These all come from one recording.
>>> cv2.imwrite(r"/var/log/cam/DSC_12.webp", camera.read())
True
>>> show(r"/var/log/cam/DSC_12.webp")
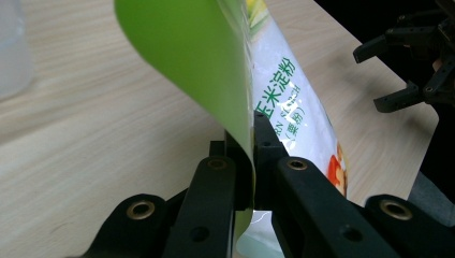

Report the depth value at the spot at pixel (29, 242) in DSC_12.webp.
5.1 in
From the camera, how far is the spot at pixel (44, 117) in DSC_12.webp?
6.5 in
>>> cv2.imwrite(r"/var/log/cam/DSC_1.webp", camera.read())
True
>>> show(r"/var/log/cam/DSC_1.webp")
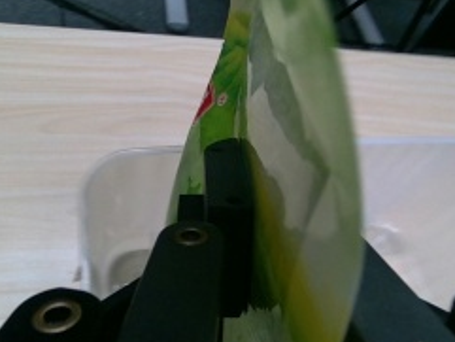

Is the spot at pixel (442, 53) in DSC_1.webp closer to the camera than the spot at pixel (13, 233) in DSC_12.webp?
no
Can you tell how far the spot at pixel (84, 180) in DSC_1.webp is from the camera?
6.8 in
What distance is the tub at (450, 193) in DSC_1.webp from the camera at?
10.4 in
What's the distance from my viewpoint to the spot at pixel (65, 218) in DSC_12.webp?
5.5 in
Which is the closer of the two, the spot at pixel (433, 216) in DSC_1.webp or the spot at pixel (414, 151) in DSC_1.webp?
the spot at pixel (414, 151) in DSC_1.webp
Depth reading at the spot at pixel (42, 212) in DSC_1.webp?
10.0 in
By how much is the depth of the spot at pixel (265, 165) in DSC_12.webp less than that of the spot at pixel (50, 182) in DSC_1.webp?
7.3 in
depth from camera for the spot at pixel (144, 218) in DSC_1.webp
9.1 in
